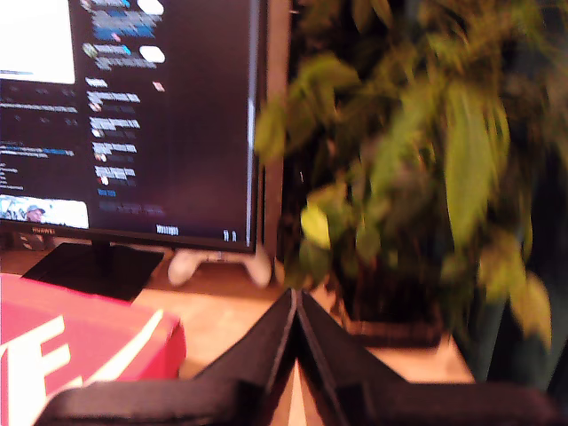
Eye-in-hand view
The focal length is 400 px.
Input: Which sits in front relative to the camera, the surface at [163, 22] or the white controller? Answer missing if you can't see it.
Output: surface at [163, 22]
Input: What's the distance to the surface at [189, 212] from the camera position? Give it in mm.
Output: 490
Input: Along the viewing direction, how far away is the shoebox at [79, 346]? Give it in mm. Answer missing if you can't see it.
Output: 358
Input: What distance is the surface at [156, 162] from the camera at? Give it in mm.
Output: 473
